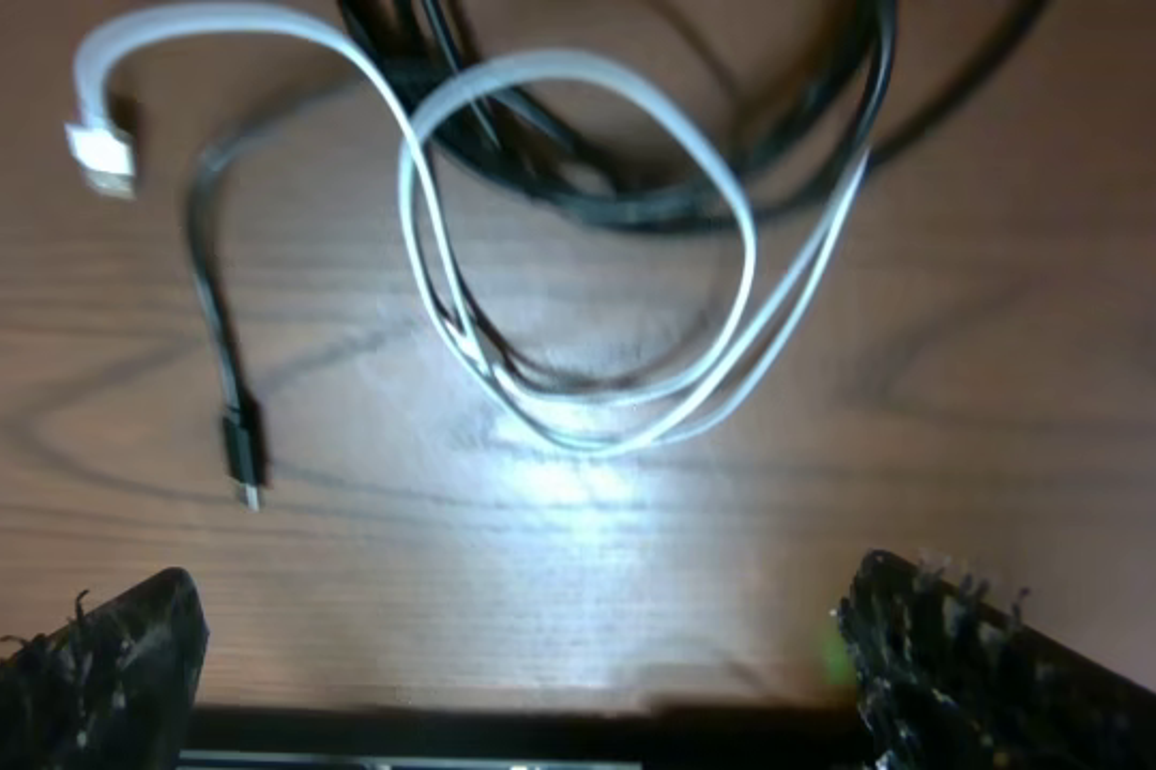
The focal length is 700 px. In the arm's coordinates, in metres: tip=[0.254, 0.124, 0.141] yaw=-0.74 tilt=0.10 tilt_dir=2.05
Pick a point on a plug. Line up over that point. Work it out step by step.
Plug: pixel (245, 430)
Where the gripper would land: (552, 310)
Error right in the image ~ -0.116 m
Error up in the image ~ -0.051 m
Image right, in the arm's axes = (cos(yaw), sin(yaw)) = (cos(-0.74), sin(-0.74)) = (0.738, -0.674)
Image up, in the arm's axes = (-sin(yaw), cos(yaw)) = (0.674, 0.738)
Move = error right * image right + error up * image up = -0.116 * (0.738, -0.674) + (-0.051) * (0.674, 0.738) = (-0.120, 0.041) m
Goal = tip + move = (0.254, 0.124) + (-0.120, 0.041) = (0.134, 0.165) m
Length of the move = sqrt((-0.120)**2 + 0.041**2) = 0.127 m
Lined up already (within 0.02 m)? 0.127 >= 0.02, so no
